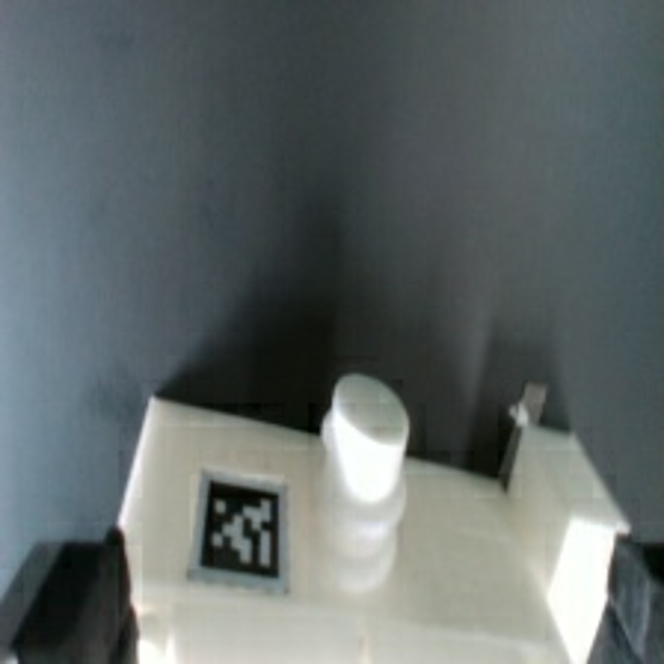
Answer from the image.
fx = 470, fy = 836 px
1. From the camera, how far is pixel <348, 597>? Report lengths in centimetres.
11.7 centimetres or so.
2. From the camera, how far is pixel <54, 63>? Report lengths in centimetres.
12.0 centimetres or so.
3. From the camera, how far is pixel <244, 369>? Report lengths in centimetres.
14.6 centimetres or so.
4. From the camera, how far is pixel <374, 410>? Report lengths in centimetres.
11.9 centimetres or so.
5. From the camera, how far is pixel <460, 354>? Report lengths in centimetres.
15.4 centimetres or so.
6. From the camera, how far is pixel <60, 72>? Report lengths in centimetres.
12.1 centimetres or so.
